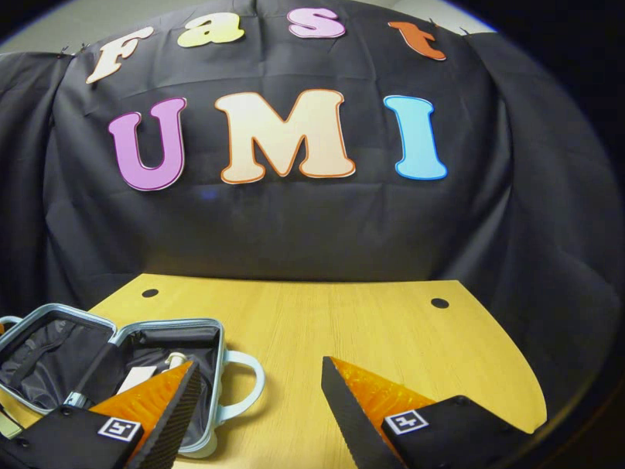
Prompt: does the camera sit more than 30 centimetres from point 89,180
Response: yep

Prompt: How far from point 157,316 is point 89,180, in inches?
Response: Around 23.5 inches, point to point.

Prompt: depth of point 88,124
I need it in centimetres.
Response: I'd estimate 50.7 centimetres.

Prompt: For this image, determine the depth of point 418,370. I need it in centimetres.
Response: Estimated at 38.1 centimetres.

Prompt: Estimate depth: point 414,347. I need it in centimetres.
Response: Close to 45.1 centimetres.

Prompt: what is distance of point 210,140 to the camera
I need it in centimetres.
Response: 61.4 centimetres.

